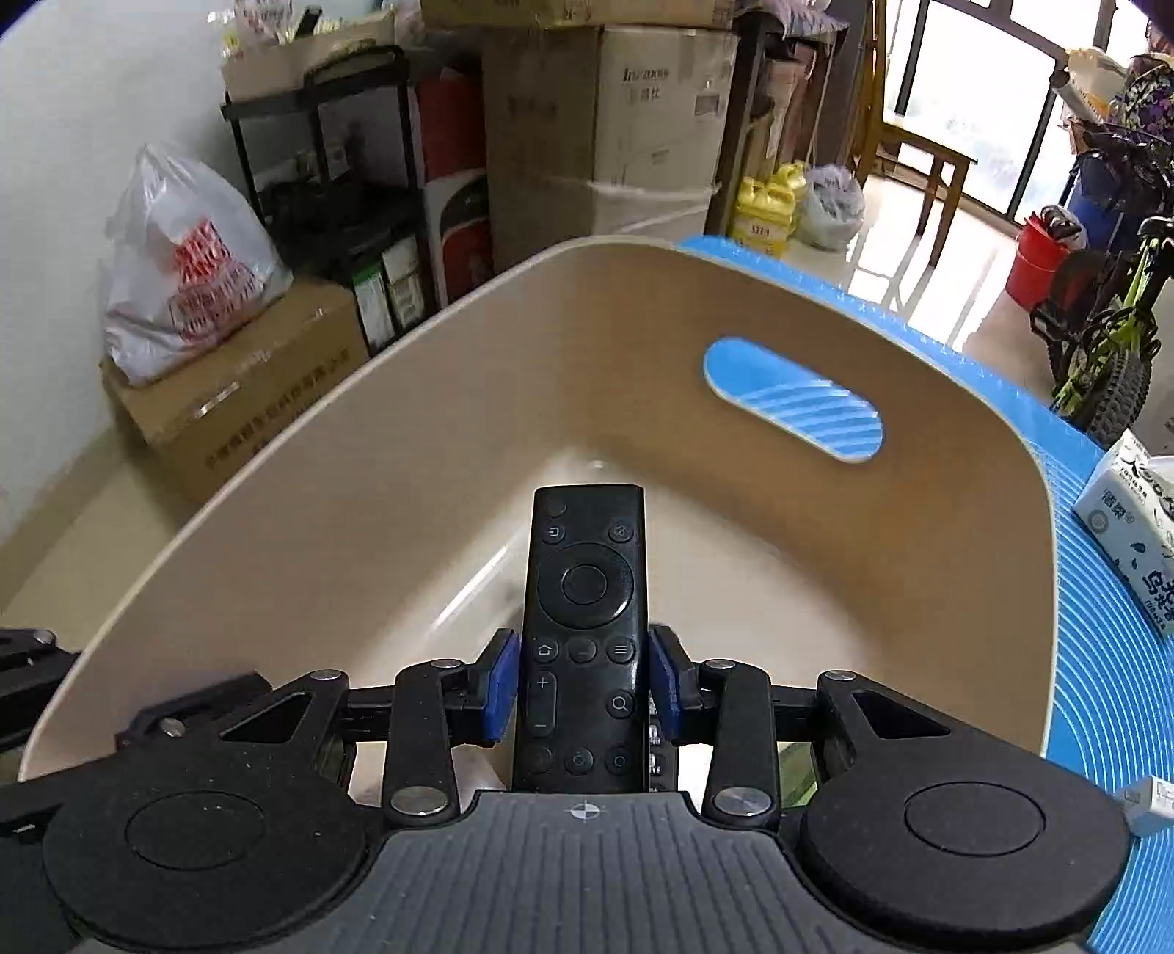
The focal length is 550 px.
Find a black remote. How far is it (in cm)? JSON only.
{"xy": [580, 737], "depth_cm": 12.0}
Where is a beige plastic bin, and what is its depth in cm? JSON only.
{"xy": [368, 548], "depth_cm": 17.7}
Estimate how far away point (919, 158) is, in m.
1.466
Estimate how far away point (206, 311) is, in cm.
63.7
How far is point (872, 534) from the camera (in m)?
0.215
